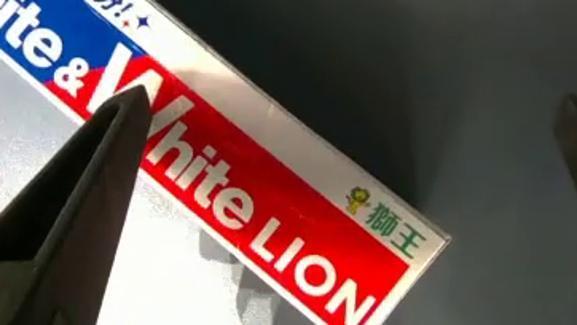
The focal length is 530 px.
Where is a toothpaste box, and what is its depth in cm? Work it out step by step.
Position in the image: (338, 244)
Edge pixels: (67, 115), (157, 5)
Size in the image = sqrt((157 - 67)^2 + (115 - 5)^2) = 142 px
Physical size: about 3.6 cm
Distance from the camera = focal length * physical size / size in the image = 530 * 3.6 / 142 = 13.4 cm
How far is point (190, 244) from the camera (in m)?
0.169
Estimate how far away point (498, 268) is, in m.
0.173
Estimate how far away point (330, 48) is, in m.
0.185
